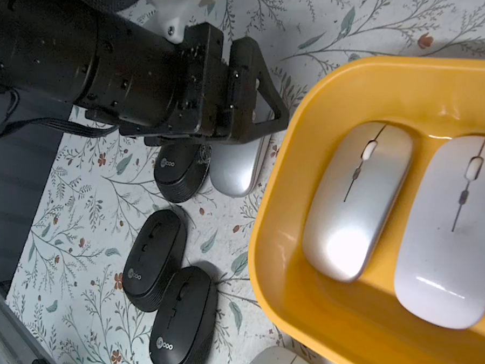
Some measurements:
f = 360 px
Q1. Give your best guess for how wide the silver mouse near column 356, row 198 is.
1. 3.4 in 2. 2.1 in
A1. 2

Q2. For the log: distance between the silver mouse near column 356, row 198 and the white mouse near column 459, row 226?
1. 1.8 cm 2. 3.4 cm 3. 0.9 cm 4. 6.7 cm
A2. 4

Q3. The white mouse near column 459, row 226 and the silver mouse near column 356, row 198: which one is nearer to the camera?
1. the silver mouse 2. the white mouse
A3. 2

